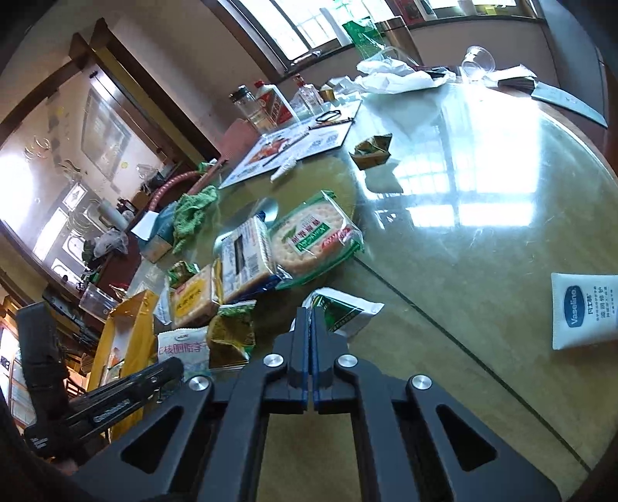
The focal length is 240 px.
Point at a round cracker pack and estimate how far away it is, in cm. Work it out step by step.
Pixel: (314, 238)
Opposite edges: (276, 262), (347, 216)
Apparent size = √((347 - 276)² + (262 - 216)²) = 85 px
True size ≈ 7.3 cm
Distance = focal length × true size / apparent size = 240 × 7.3 / 85 = 20.6 cm
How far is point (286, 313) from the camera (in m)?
0.217
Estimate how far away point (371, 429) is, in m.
0.046
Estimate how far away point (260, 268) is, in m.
0.211
